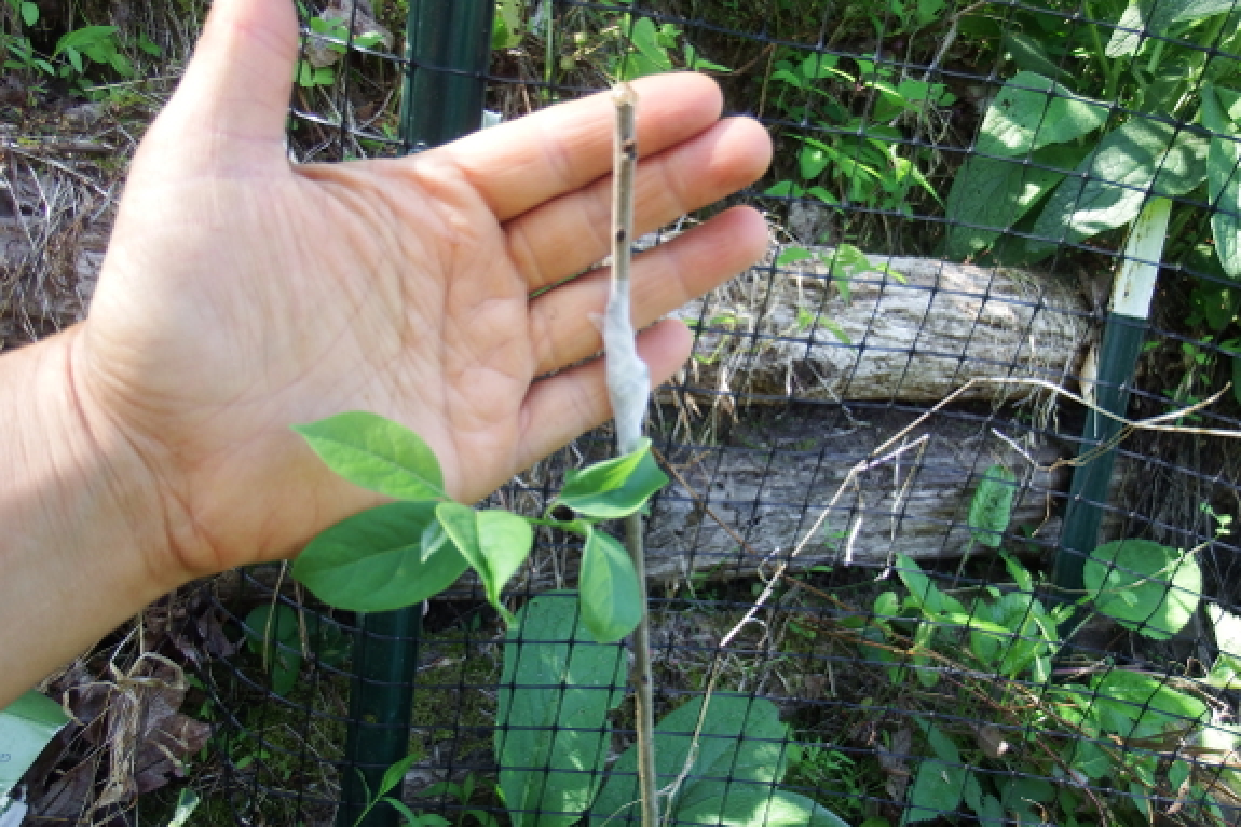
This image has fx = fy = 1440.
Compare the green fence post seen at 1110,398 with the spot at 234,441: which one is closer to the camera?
spot at 234,441
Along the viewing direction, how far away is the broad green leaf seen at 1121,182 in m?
1.25
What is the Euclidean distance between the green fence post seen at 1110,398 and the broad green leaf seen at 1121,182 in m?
0.20
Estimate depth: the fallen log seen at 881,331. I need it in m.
1.32
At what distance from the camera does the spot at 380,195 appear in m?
0.93
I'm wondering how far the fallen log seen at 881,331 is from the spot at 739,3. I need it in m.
0.39
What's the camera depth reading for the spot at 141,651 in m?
1.17
